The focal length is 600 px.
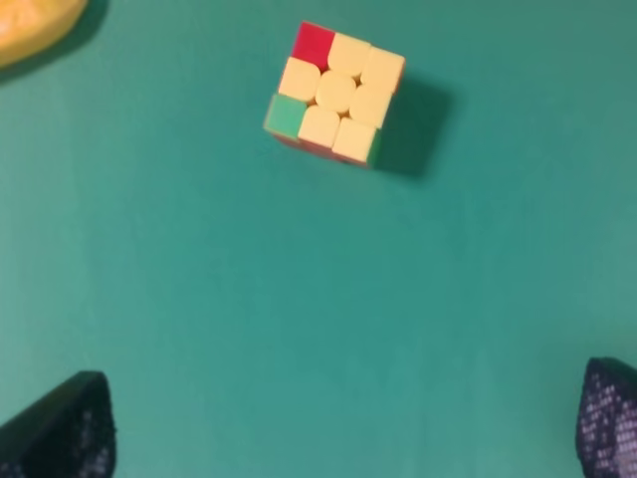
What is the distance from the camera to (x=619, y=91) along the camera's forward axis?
0.351 meters

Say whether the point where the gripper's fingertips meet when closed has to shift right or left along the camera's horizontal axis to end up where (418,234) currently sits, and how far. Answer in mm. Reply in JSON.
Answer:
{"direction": "right", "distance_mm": 57}

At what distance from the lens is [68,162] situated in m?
0.376

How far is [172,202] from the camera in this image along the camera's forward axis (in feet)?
1.217

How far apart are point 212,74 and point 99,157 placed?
0.087m

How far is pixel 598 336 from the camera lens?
1.154ft

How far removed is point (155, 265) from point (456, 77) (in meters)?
0.215

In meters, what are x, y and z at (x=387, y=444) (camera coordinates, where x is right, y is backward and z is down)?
(0.043, -0.362, 0.121)

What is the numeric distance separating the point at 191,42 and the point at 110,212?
116mm

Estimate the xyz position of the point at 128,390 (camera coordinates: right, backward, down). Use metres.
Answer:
(-0.116, -0.374, 0.092)

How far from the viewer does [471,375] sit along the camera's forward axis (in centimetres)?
35.8

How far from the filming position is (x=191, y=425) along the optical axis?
1.219ft

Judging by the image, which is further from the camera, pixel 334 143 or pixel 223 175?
pixel 223 175

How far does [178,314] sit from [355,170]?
140mm

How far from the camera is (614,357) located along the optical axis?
35.1 centimetres

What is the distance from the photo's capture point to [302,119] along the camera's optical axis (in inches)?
12.01

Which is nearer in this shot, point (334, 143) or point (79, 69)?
point (334, 143)

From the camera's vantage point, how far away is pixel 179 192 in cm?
37.1

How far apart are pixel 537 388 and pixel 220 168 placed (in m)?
0.230

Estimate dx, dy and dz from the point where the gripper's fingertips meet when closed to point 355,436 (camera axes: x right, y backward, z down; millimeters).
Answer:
(19, -244, 86)

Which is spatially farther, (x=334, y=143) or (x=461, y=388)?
(x=461, y=388)

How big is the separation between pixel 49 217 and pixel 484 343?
0.908 ft

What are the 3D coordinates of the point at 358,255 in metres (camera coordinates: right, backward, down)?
(0.026, -0.362, 0.008)

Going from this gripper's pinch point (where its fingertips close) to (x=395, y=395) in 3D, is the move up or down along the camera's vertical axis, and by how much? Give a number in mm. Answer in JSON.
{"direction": "down", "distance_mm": 61}

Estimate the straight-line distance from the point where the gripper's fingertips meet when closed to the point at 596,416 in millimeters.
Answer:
48
